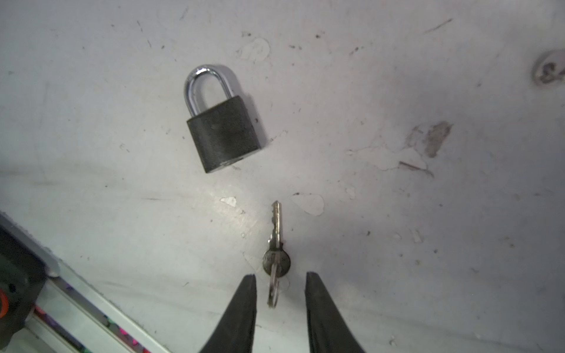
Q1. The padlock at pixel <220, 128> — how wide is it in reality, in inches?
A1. 1.2 inches

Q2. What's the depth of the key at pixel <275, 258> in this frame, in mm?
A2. 113 millimetres

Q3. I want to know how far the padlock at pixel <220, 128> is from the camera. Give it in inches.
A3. 4.0 inches

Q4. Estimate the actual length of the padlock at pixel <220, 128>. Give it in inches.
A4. 2.2 inches

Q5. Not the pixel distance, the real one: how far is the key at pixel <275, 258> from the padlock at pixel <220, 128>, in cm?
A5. 7.3 centimetres

